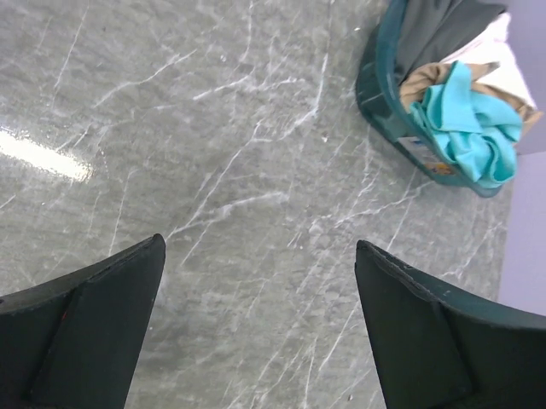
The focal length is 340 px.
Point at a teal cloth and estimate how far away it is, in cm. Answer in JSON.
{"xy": [473, 127], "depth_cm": 44.6}
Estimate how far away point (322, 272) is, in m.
0.468
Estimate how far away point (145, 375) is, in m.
0.335
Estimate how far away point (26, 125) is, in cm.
28.7
